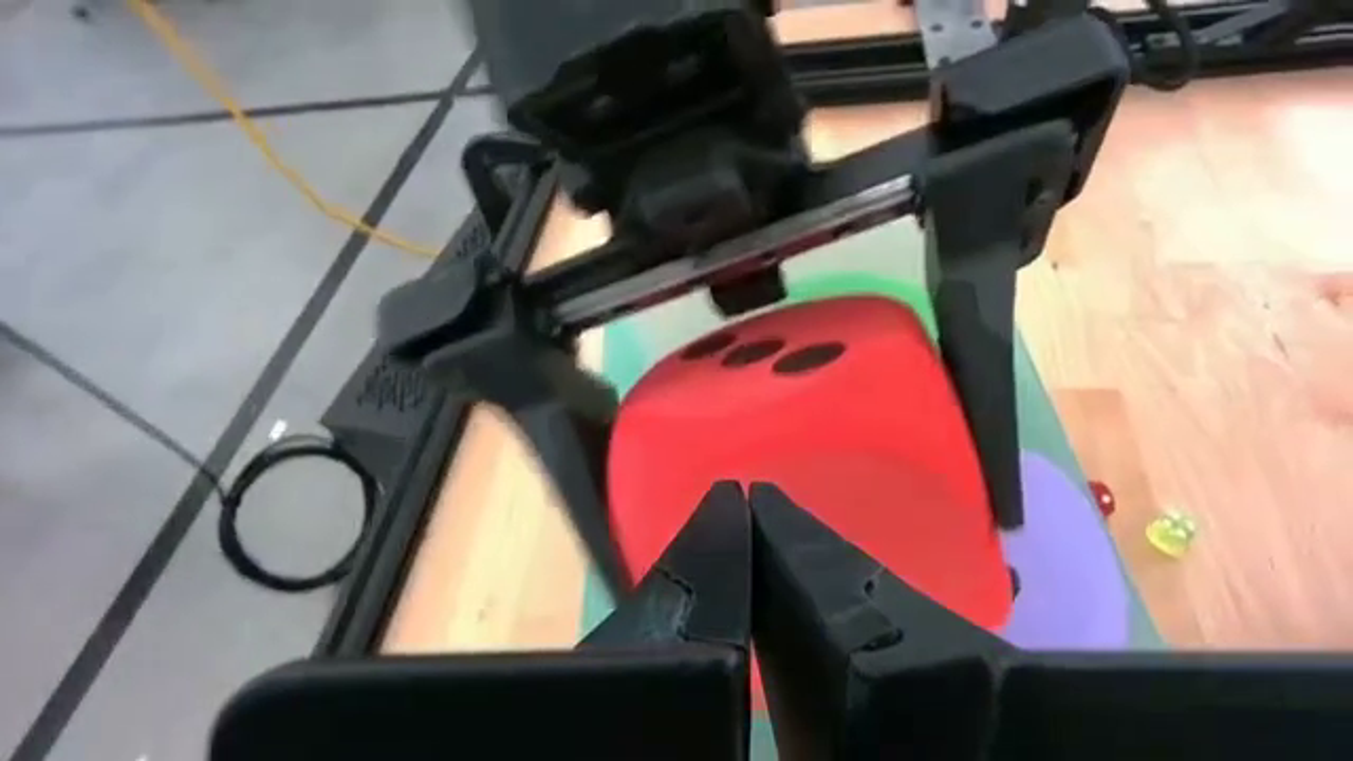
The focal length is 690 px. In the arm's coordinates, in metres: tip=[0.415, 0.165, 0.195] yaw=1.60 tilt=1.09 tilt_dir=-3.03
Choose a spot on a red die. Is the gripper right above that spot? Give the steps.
Red die: pixel (814, 457)
Spot straight below the gripper: below the image
Gap right in the image ≈ 0.014 m
Gap up in the image ≈ 0.023 m
Image right, in the arm's axes = (cos(yaw), sin(yaw)) = (cos(1.60), sin(1.60)) = (-0.029, 1.000)
Image up, in the arm's axes = (-sin(yaw), cos(yaw)) = (-1.000, -0.029)
Move = gap right × image right + gap up × image up = 0.014 × (-0.029, 1.000) + 0.023 × (-1.000, -0.029) = (-0.023, 0.013) m
Target = tip + move = (0.415, 0.165) + (-0.023, 0.013) = (0.392, 0.178) m
Length of the move = √((-0.023)² + 0.013²) = 0.026 m
Lined up (within 0.02 m)? 0.026 ≥ 0.02, so no
